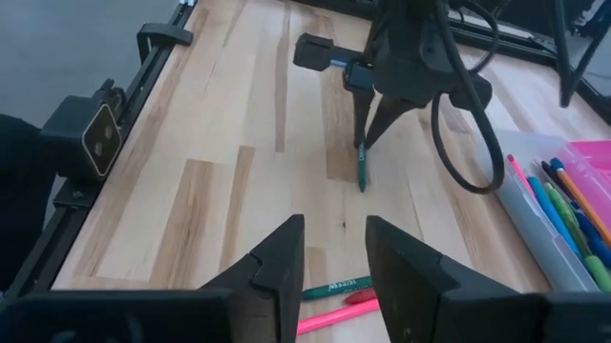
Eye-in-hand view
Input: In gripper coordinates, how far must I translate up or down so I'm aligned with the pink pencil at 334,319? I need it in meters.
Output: Down: 0.117 meters.
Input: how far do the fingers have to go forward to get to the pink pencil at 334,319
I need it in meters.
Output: Roughly 0.072 meters.
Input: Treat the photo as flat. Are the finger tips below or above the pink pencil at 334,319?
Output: Above.
